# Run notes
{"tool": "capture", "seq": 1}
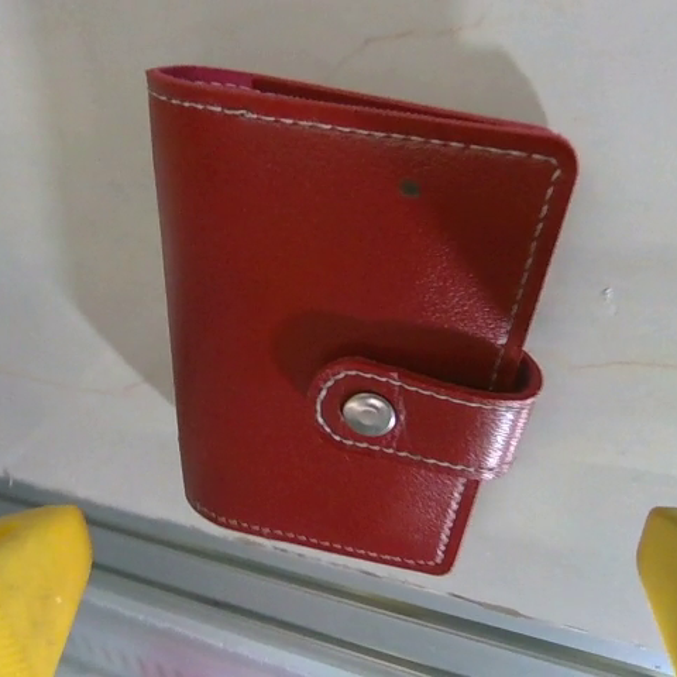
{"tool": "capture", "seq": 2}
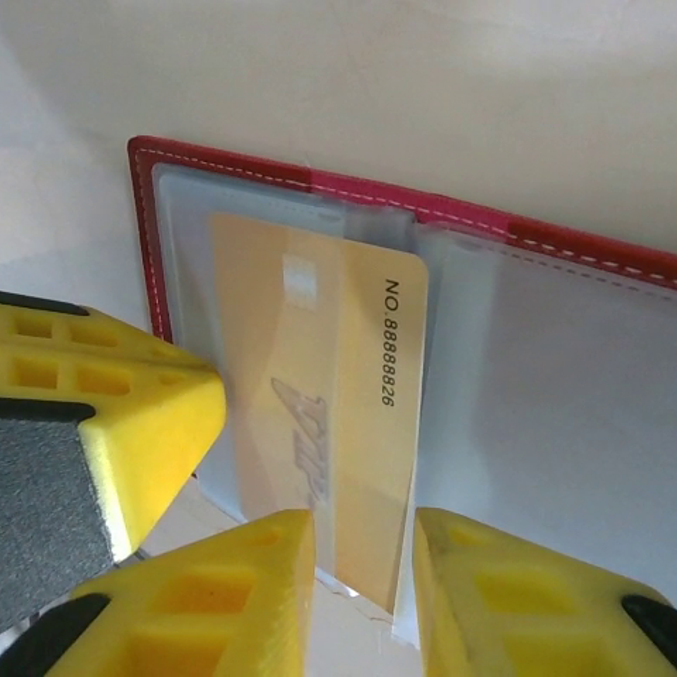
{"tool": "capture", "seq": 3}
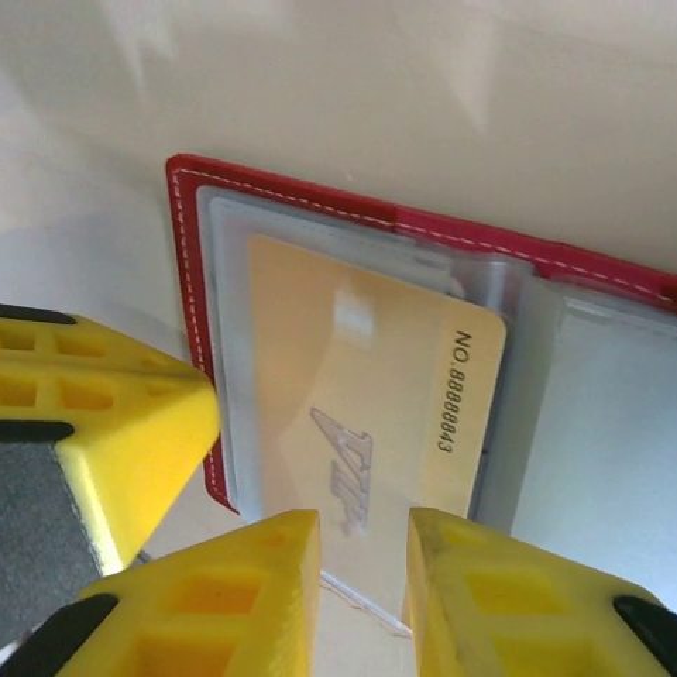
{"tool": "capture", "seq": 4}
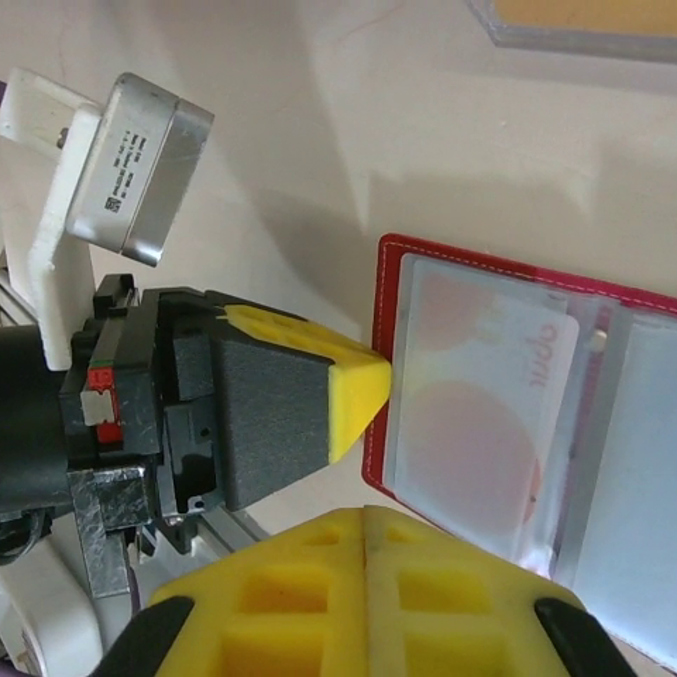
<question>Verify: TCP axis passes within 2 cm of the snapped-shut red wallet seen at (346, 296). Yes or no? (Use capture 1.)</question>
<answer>No.</answer>
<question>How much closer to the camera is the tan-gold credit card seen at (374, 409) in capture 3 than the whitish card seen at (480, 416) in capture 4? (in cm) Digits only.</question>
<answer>6.5</answer>
